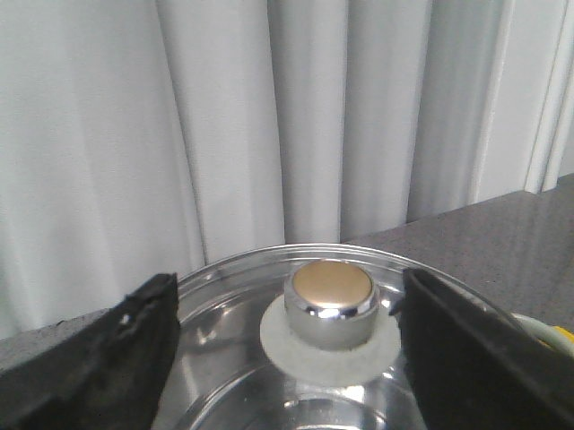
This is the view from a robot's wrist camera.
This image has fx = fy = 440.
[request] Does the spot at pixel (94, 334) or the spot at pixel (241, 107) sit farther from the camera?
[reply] The spot at pixel (241, 107)
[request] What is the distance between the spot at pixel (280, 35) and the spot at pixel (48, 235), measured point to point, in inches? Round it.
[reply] Approximately 13 in
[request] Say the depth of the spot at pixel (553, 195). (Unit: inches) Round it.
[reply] Approximately 29 in
